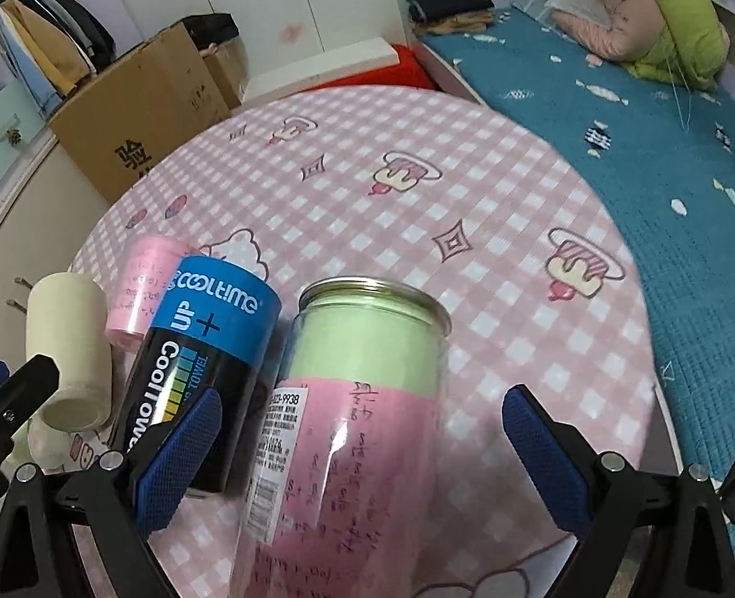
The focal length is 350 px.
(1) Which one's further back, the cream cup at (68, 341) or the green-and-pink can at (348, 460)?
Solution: the cream cup
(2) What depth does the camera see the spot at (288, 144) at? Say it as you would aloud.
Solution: thirty-two centimetres
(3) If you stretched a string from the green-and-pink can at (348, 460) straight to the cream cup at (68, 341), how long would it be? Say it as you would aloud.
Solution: twenty-one centimetres
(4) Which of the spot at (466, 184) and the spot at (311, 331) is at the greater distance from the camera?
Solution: the spot at (466, 184)
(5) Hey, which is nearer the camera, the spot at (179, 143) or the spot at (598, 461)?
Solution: the spot at (598, 461)
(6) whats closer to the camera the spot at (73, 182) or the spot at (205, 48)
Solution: the spot at (73, 182)
